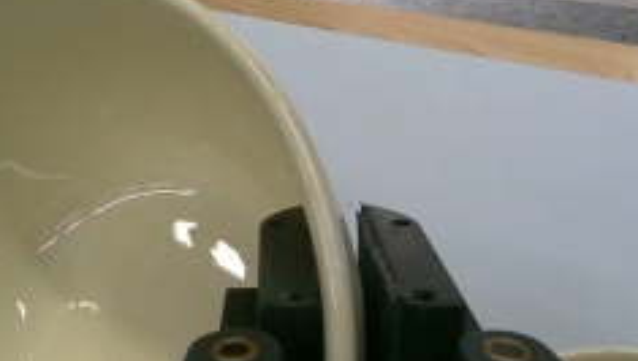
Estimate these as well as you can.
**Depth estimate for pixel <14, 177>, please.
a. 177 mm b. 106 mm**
a.

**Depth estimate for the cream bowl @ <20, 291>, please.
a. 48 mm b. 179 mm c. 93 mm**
b.

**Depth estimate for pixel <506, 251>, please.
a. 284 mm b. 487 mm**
a.

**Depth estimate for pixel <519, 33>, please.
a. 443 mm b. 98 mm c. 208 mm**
a.

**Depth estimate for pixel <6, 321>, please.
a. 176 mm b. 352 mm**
a.

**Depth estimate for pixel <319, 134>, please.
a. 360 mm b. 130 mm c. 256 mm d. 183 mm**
a.

